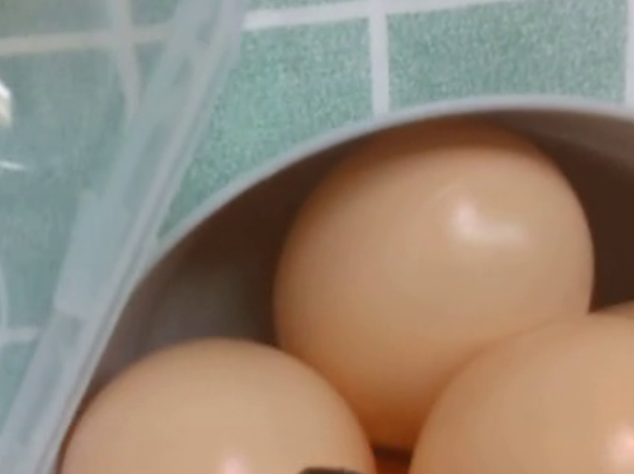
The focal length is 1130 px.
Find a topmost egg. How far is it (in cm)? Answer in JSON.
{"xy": [443, 242], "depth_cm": 14.6}
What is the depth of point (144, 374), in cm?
15.4
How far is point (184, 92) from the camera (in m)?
0.178
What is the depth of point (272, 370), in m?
0.150
